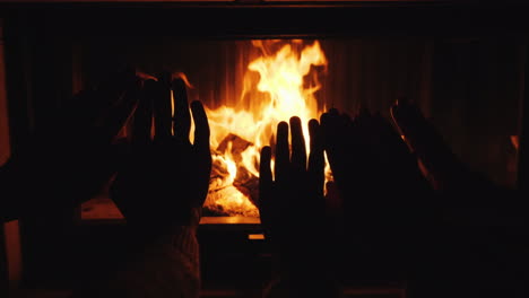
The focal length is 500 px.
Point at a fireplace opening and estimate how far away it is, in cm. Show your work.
Position in the image: (322, 85)
Opposite edges: (85, 85), (519, 91)
Apparent span = √((519 − 85)² + (91 − 85)²) = 434 px
True span ≈ 82.0 cm
Distance = focal length × true span / apparent span = 500 × 82.0 / 434 = 94.5 cm
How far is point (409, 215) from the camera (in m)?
0.430
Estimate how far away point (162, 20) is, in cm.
72.9
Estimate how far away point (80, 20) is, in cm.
72.8
